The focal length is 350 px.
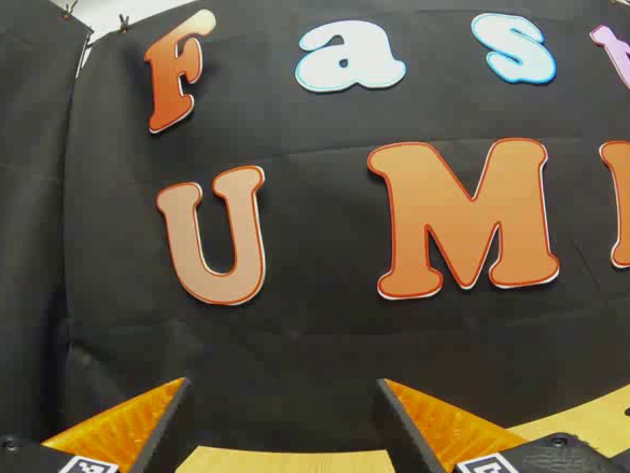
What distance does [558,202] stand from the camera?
1.709ft

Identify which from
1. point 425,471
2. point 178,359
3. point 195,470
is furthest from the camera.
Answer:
point 178,359

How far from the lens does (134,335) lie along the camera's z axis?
2.437 ft

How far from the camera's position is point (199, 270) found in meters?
0.721

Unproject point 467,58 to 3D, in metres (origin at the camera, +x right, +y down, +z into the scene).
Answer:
(0.307, -0.388, 0.540)

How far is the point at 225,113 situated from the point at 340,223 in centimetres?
37.4

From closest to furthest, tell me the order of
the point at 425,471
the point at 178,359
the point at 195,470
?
the point at 425,471
the point at 195,470
the point at 178,359

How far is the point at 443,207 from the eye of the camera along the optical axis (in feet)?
1.957

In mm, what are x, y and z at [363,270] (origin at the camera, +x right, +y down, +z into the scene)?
(91, 72, 632)

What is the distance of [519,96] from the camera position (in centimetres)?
51.9

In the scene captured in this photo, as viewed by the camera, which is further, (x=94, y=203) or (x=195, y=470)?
(x=94, y=203)

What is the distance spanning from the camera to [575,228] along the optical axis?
51.4cm

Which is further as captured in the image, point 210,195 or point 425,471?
point 210,195

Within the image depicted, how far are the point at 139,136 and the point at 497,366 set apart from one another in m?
1.040

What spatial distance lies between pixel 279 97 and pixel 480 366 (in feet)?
2.469

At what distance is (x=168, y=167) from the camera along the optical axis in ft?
2.453

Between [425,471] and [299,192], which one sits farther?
[299,192]

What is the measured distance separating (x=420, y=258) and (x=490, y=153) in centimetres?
25.6

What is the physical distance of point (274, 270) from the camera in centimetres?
67.6

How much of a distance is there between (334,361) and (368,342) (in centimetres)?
8.4

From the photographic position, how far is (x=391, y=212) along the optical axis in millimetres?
613

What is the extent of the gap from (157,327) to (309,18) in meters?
0.897

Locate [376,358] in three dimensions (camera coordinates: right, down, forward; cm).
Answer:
(12.5, 27.1, 63.4)
